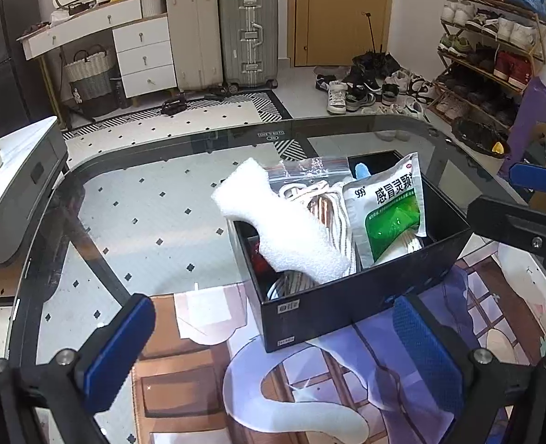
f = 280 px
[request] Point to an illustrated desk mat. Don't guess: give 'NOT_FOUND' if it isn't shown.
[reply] column 322, row 414
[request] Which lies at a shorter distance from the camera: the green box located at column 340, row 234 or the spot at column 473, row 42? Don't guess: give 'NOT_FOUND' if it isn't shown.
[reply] NOT_FOUND
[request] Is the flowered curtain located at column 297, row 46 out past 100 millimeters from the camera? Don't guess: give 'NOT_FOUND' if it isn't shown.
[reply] NOT_FOUND
